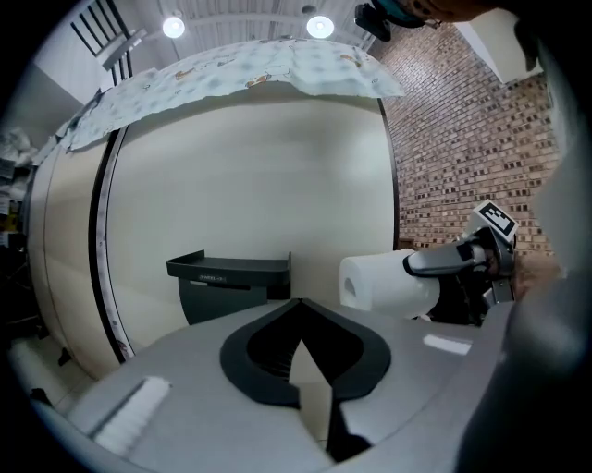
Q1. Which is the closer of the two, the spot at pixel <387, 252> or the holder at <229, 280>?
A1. The holder at <229, 280> is closer.

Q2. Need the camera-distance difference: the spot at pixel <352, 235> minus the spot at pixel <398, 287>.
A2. Roughly 13.9 cm farther from the camera.

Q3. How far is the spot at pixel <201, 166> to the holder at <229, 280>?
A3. About 25.9 cm, straight-line.

